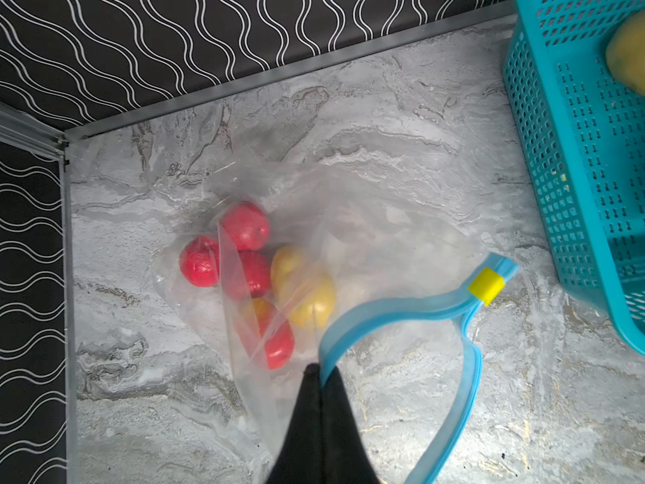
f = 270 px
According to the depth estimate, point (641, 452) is 29 cm from the camera.
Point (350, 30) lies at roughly 38 cm from the camera.
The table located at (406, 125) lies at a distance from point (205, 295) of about 34 cm.
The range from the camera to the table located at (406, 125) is 35 cm.
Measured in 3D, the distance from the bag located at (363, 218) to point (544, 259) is 22 cm.
